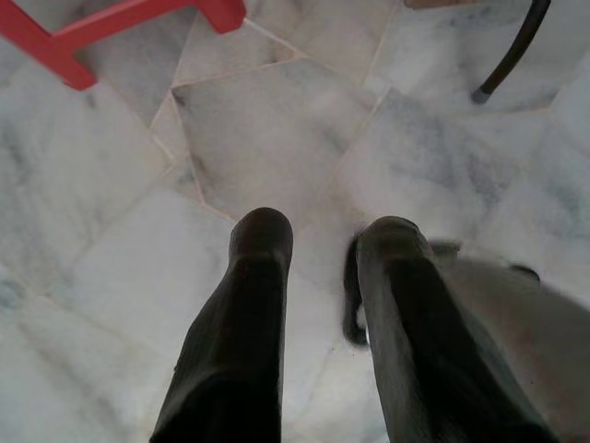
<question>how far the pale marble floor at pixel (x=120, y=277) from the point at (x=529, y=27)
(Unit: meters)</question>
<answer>0.755 m</answer>
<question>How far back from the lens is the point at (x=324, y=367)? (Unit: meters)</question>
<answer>0.686 m</answer>
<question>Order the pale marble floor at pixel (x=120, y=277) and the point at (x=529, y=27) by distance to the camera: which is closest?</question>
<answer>the point at (x=529, y=27)</answer>
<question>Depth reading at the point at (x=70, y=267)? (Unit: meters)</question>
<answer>0.684 m</answer>
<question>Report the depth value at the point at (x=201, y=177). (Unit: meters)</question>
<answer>0.667 m</answer>
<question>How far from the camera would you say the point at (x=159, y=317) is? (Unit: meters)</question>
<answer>0.678 m</answer>
